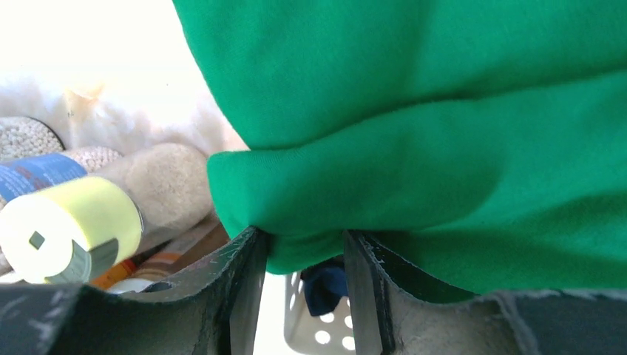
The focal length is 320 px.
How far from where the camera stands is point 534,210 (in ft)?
0.391

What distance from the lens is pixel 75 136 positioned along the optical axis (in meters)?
0.246

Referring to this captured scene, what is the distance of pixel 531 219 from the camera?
0.396ft

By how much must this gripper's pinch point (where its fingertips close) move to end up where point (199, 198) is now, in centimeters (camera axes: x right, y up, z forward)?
(-7.3, 0.8, 6.6)

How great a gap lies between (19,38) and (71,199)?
0.184 m

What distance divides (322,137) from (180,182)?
0.116 m

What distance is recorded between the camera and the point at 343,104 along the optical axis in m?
0.118

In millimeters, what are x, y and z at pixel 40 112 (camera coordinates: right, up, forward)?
(-213, 53, 246)

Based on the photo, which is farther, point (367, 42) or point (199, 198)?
point (199, 198)

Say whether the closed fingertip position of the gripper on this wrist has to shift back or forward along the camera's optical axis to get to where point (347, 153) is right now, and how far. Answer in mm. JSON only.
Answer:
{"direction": "back", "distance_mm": 31}

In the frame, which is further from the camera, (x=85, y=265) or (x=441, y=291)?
(x=85, y=265)

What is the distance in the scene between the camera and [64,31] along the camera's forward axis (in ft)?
0.738

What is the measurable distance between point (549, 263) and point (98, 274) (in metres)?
0.191

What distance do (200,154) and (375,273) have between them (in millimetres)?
179

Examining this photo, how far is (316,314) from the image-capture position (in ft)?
0.578

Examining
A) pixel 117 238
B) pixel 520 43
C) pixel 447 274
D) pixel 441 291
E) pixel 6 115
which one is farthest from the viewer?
pixel 6 115

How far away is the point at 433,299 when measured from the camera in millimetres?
64

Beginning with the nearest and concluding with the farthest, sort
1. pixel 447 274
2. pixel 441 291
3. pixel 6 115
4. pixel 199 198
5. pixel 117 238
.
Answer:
1. pixel 441 291
2. pixel 447 274
3. pixel 117 238
4. pixel 199 198
5. pixel 6 115

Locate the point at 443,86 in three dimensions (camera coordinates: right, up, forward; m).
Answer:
(0.048, 0.034, 0.117)

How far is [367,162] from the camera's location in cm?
11.8

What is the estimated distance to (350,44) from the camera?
0.359 feet

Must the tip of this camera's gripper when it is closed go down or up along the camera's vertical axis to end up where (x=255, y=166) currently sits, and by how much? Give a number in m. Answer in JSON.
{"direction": "up", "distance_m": 0.026}

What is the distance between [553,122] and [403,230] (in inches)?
2.61

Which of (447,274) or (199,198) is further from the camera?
(199,198)

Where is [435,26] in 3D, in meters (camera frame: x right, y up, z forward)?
(0.042, 0.053, 0.109)

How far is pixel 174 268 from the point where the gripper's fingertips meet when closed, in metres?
0.082

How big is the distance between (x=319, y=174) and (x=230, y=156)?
0.040m
